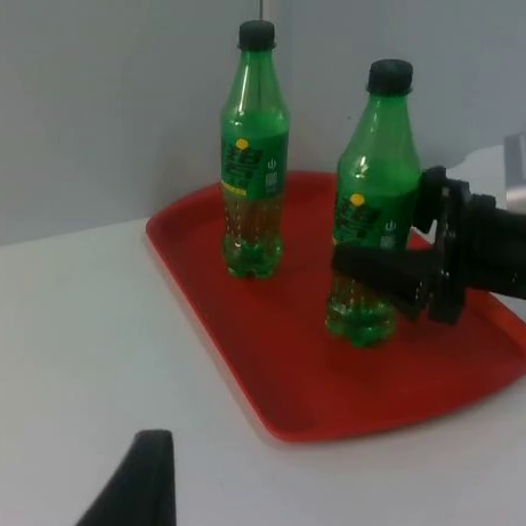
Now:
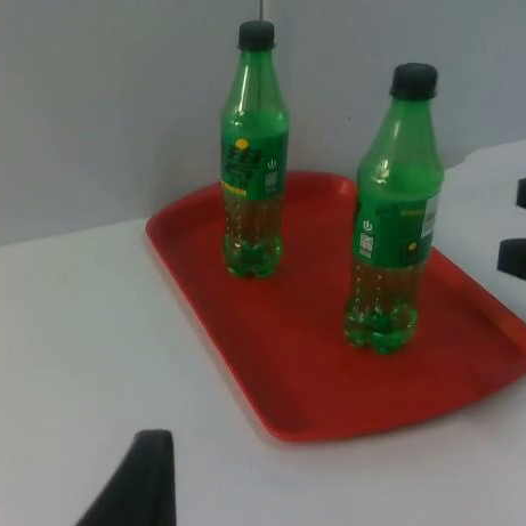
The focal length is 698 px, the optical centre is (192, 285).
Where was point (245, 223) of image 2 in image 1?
[245, 223]
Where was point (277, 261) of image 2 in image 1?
[277, 261]
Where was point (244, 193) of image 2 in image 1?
[244, 193]
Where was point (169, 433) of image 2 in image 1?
[169, 433]
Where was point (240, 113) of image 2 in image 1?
[240, 113]
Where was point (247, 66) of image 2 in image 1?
[247, 66]
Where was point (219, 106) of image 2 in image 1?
[220, 106]
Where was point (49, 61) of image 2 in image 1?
[49, 61]
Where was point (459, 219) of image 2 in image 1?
hidden
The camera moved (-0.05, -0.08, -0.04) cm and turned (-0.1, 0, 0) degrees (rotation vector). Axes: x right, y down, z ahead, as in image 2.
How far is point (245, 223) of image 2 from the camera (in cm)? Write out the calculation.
Same point in image 1: (245, 223)
Lens distortion: small
Without the rotation = (245, 223) rotated by (0.1, 0, 0) degrees = (245, 222)
Disparity in y = 222 - 223 = -1 px, too small to triangulate
Depth by eye ≈ 64.6 cm
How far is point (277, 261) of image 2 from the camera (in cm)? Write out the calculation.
Same point in image 1: (277, 261)
Lens distortion: small
Without the rotation = (277, 261) rotated by (0.1, 0, 0) degrees = (277, 260)
Disparity in y = 260 - 261 = -1 px, too small to triangulate
Depth by eye ≈ 69.1 cm
